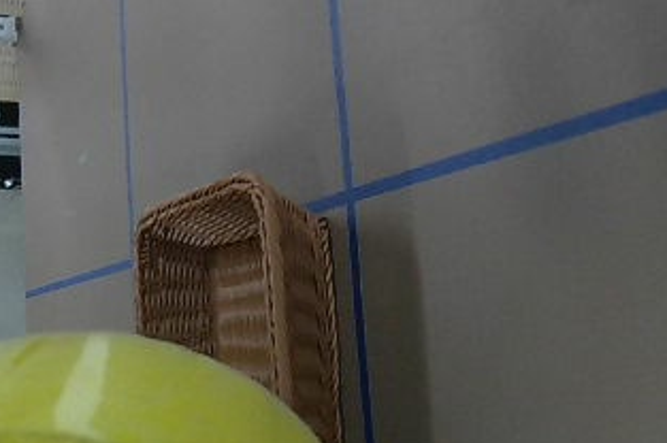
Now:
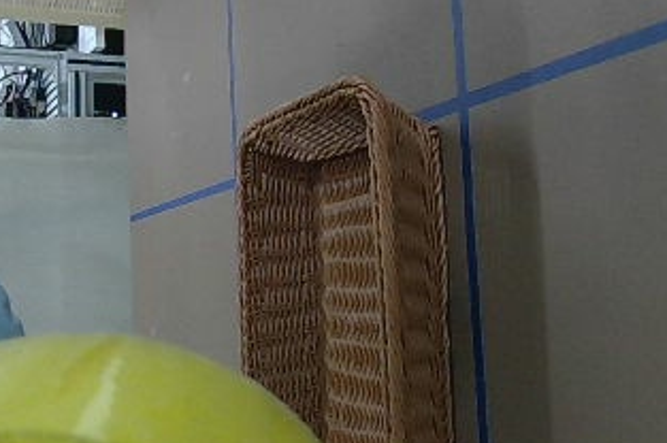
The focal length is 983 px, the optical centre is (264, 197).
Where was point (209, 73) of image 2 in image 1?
[106, 156]
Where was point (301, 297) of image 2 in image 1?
hidden
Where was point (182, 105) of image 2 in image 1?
[78, 186]
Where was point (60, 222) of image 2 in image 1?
out of view
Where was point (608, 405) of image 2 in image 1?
out of view
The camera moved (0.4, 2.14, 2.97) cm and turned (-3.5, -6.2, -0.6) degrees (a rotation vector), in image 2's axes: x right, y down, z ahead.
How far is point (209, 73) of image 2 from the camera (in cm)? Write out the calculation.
Same point in image 1: (106, 156)
Lens distortion: small
Without the rotation = (106, 156) rotated by (3.5, 6.2, 0.6) degrees = (214, 95)
Shift in y = 95 - 73 = 22 px
Pixels from centre = 95 - 197 = -102 px
Depth = (focal length * move down - pixels from centre * move ahead) / shift = (983 * 2.14 - (-102) * 2.97) / 22 = (2103.62 - (-302.94)) / 22 = 2406.56 / 22 = 109.4 cm
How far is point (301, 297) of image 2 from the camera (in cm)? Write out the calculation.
Same point in image 1: hidden, so can't triangulate
Depth ≈ 81.8 cm
